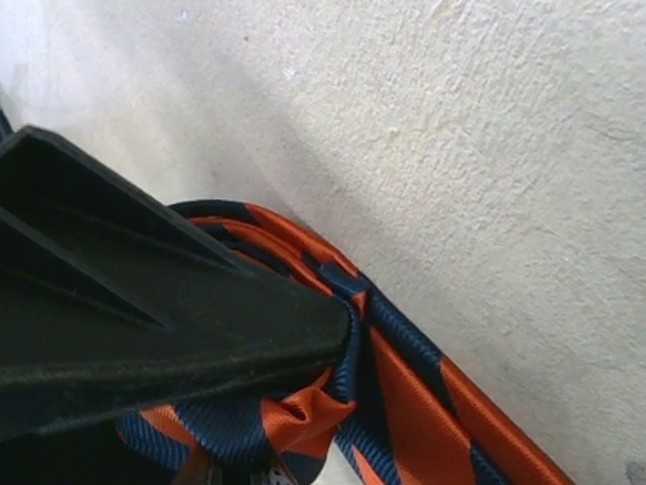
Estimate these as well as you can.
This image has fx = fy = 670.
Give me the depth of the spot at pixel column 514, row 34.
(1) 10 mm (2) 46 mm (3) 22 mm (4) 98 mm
4

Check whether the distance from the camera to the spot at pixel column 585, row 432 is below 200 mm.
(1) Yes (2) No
1

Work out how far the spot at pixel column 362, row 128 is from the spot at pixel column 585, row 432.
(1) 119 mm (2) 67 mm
2

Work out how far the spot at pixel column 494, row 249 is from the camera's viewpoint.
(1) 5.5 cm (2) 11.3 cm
2

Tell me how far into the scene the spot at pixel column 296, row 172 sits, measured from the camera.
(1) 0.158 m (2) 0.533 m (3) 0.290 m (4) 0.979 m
1

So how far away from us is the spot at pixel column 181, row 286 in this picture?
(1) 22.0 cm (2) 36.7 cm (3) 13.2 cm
3

